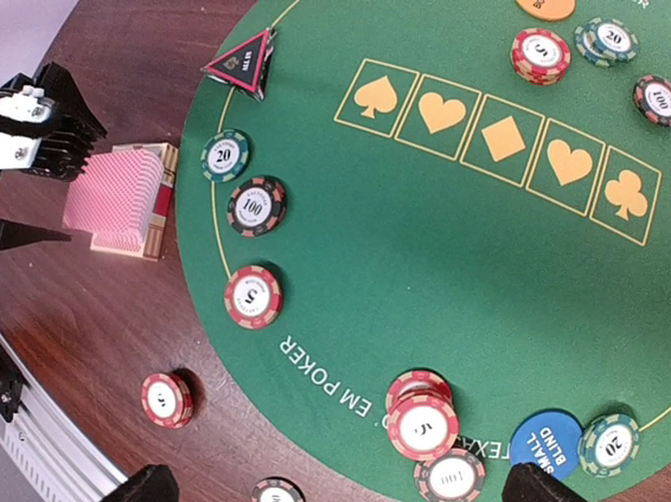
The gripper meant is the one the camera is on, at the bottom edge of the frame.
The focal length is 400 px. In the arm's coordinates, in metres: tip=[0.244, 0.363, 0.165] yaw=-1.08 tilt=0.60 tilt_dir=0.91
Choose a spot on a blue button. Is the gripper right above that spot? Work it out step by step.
Blue button: at (545, 441)
Where the gripper would land: (404, 405)
Offset right in the image ≈ 0.086 m
Offset up in the image ≈ -0.029 m
Image right, in the arm's axes = (cos(yaw), sin(yaw)) = (cos(-1.08), sin(-1.08)) = (0.471, -0.882)
Image up, in the arm's axes = (-sin(yaw), cos(yaw)) = (0.882, 0.471)
Move = offset right * image right + offset up * image up = 0.086 * (0.471, -0.882) + (-0.029) * (0.882, 0.471) = (0.015, -0.090) m
Target = tip + move = (0.244, 0.363) + (0.015, -0.090) = (0.259, 0.273) m
Length of the move = sqrt(0.015^2 + (-0.090)^2) = 0.091 m
Lined up (within 0.02 m)? 0.091 >= 0.02, so no
